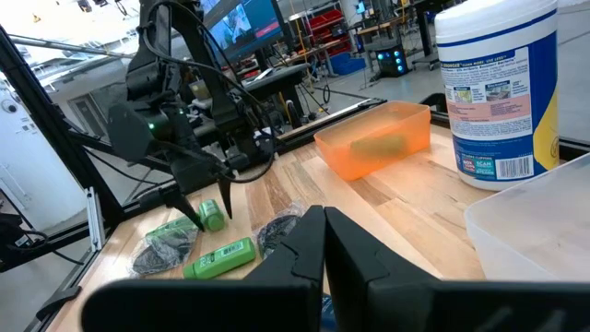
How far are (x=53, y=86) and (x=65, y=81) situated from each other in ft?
0.489

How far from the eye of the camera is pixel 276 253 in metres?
0.070

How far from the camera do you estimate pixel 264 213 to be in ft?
1.699

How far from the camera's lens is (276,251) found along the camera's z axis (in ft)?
0.227

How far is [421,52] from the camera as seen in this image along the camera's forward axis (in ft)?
14.311

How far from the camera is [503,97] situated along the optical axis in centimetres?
30.4

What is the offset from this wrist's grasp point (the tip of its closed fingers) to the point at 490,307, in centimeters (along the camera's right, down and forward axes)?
(1.3, -0.2, -7.4)

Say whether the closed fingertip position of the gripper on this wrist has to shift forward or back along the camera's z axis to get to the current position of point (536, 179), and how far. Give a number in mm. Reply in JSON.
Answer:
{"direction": "forward", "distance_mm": 145}

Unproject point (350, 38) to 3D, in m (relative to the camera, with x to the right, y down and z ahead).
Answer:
(0.866, -2.016, 4.654)

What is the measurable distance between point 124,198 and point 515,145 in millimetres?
854

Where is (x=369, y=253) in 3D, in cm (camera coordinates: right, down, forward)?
(1.7, 2.0, 6.9)

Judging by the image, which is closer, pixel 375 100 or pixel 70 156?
pixel 70 156

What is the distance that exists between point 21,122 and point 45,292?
151.54 inches

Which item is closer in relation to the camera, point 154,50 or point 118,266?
point 154,50

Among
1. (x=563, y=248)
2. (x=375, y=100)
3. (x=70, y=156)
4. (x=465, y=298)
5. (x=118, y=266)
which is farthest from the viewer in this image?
(x=375, y=100)

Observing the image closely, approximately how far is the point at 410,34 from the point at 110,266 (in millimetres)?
4969

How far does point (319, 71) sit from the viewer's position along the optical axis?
4.857 meters

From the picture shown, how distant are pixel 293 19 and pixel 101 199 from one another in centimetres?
447.5

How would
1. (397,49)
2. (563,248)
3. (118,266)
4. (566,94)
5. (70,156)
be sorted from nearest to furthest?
(563,248)
(118,266)
(70,156)
(566,94)
(397,49)

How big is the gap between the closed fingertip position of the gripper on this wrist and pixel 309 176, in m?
0.474

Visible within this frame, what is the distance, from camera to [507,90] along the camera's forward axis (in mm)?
300

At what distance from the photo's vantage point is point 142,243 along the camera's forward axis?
0.555 m

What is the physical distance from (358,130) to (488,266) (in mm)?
383

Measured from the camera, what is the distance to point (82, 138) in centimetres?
65.2

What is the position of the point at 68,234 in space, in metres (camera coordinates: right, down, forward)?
(-0.554, 0.164, 0.725)

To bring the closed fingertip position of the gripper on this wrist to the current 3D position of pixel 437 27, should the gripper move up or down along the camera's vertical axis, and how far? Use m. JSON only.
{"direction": "up", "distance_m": 0.173}

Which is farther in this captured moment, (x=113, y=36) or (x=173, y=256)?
(x=113, y=36)
